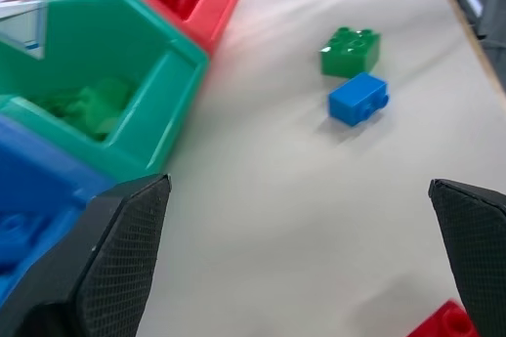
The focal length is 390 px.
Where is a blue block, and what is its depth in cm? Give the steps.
Location: (361, 96)
Edges: (332, 117), (384, 81)
Size in the image = √((384 - 332)² + (117 - 81)²) = 63 px
Physical size ≈ 3.7 cm
Depth = focal length · physical size / size in the image = 390 · 3.7 / 63 = 22.9 cm
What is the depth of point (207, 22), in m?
0.279
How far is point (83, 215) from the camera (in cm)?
7.2
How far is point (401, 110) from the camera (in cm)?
23.4
